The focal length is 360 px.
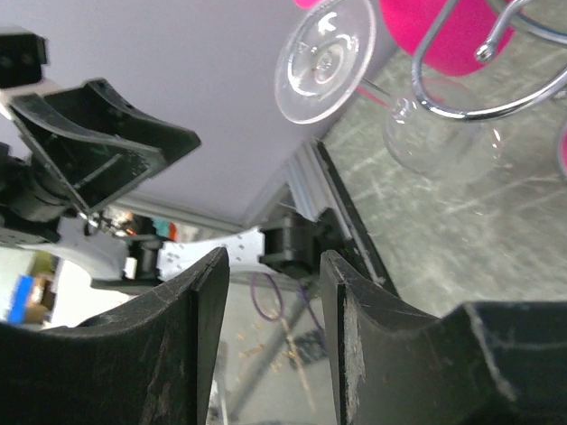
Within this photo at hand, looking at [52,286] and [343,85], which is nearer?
[343,85]

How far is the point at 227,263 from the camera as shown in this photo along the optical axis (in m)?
0.155

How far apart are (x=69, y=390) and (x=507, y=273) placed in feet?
1.459

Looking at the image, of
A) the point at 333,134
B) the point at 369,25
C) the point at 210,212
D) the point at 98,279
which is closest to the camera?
the point at 369,25

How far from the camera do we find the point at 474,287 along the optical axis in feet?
1.366

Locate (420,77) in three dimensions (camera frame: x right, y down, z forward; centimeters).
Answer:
(4.9, -4.8, 12.5)

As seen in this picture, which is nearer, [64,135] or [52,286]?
[64,135]

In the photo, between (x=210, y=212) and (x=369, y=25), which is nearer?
(x=369, y=25)

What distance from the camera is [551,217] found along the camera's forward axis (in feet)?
1.219

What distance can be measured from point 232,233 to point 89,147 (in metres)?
0.642

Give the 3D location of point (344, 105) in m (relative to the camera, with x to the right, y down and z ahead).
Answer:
(0.122, -0.214, 0.705)

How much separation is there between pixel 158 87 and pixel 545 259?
23.89 inches

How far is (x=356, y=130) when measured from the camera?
2.150 ft

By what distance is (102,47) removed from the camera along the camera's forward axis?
1.773 ft

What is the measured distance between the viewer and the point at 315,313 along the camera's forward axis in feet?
2.115

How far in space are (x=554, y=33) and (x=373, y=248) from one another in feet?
1.229

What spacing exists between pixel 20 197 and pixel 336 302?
0.347 metres

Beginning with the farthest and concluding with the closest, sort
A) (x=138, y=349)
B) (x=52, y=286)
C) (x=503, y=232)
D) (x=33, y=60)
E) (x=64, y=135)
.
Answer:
(x=52, y=286), (x=503, y=232), (x=33, y=60), (x=64, y=135), (x=138, y=349)

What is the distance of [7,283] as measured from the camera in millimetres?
2559

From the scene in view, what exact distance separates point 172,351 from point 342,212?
0.557 metres

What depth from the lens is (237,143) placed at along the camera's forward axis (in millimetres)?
736

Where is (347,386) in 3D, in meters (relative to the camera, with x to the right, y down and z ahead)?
(0.017, 0.046, 0.093)

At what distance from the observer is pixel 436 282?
0.456 metres
